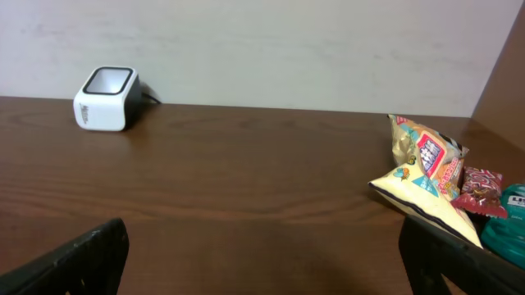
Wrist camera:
Is the gripper currently to the right of the snack packet near column 418, row 185, so that it must move left?
Options: Yes | No
No
Distance from the jaw tips to the snack packet near column 418, row 185 along the approach axis?
Options: 68.1 cm | 127.4 cm | 19.5 cm | 36.5 cm
19.5 cm
